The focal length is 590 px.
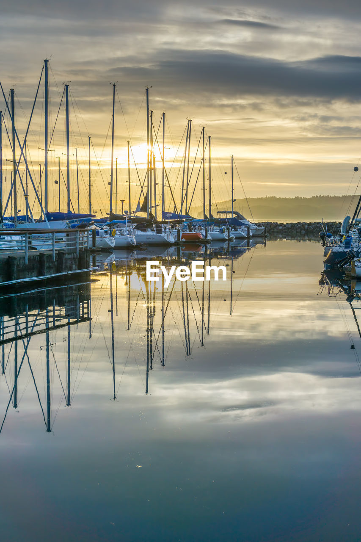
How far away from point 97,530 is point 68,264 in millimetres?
22185

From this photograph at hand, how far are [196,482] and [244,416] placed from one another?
2148 mm

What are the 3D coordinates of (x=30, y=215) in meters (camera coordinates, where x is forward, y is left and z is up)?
(45.06, 11.50, 4.27)

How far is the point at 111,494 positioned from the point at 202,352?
20.9 feet

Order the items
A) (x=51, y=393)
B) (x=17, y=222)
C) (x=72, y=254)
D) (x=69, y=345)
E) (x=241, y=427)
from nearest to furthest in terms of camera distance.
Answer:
(x=241, y=427) → (x=51, y=393) → (x=69, y=345) → (x=72, y=254) → (x=17, y=222)

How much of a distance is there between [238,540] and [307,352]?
7.40 meters

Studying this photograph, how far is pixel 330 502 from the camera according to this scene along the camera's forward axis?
5.66 meters

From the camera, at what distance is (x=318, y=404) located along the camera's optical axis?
28.4 ft

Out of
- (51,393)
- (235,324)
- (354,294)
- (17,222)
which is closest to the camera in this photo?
(51,393)

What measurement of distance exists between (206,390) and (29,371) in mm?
3288

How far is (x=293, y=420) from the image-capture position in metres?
7.91

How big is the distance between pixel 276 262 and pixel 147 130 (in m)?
25.5

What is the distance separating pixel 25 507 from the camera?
559 cm

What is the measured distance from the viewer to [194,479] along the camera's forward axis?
20.1ft

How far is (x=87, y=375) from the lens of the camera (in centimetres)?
1023

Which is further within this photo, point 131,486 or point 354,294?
point 354,294

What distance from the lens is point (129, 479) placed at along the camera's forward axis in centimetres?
611

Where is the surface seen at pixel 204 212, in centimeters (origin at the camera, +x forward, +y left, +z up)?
(7931, -320, 786)

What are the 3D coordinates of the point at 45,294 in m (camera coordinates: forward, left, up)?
(20.38, 4.69, -0.82)

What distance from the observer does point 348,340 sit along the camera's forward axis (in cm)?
1349

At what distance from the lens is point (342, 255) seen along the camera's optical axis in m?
32.7

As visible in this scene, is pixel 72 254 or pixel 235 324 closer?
pixel 235 324

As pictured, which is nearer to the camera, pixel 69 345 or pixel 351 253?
pixel 69 345
